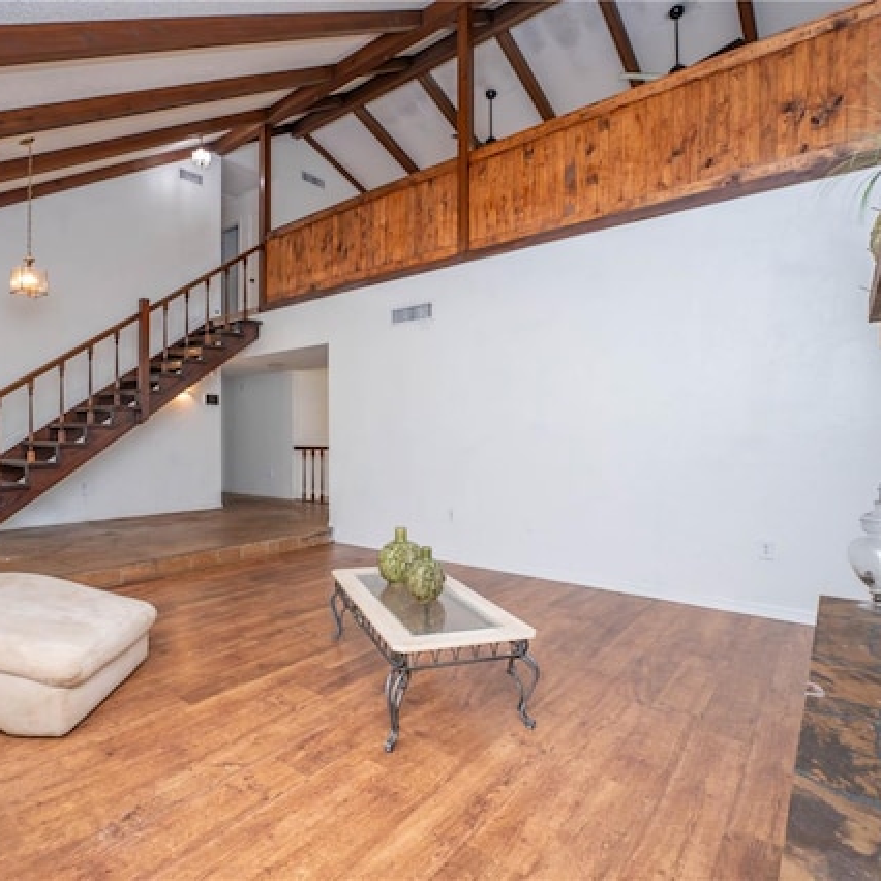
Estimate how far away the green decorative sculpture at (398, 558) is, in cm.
275.8
